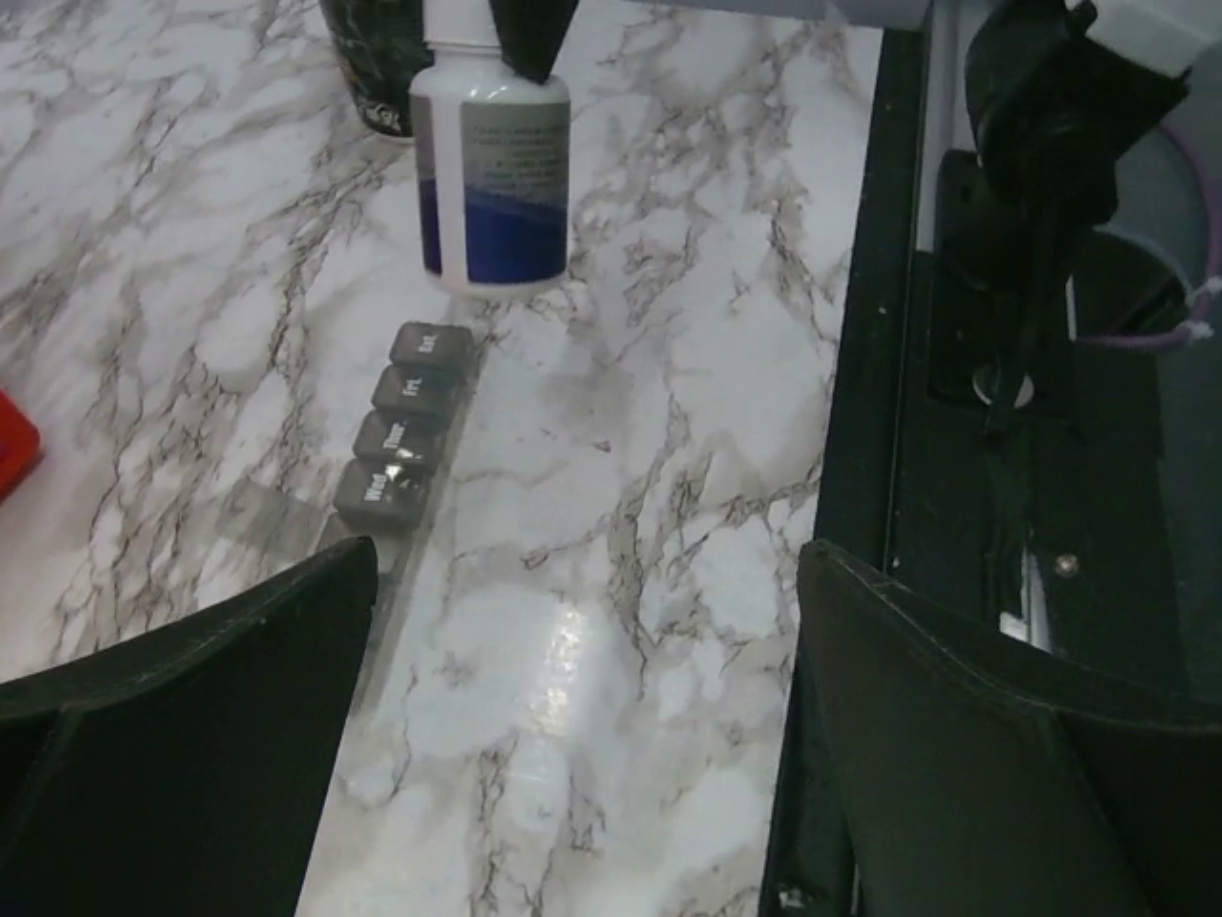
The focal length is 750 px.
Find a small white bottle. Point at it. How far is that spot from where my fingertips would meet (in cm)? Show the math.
Where the fingertips would meet: at (584, 562), depth: about 14.9 cm
Small white bottle: at (489, 128), depth: about 23.1 cm
Forward = object depth - fingertip depth = 23.1 - 14.9 = 8.2 cm
Right of the fingertips: about -3.3 cm
Down from the fingertips: about -12.4 cm
Distance = sqrt(forward^2 + right^2 + down^2) = sqrt(8.2^2 + (-3.3)^2 + (-12.4)^2) = 15.2 cm
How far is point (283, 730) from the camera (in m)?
0.11
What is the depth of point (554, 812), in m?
0.29
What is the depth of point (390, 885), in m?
0.28
